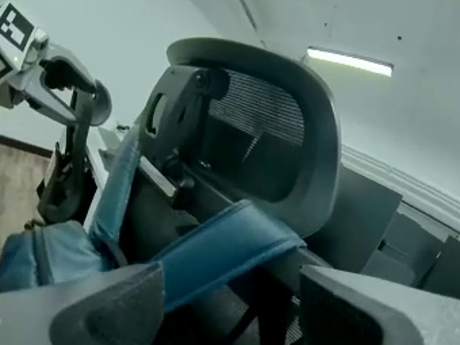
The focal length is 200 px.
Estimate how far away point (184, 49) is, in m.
0.228
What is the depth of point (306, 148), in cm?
19.1
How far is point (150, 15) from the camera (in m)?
1.883
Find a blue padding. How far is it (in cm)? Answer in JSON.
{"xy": [242, 238], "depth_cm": 17.1}
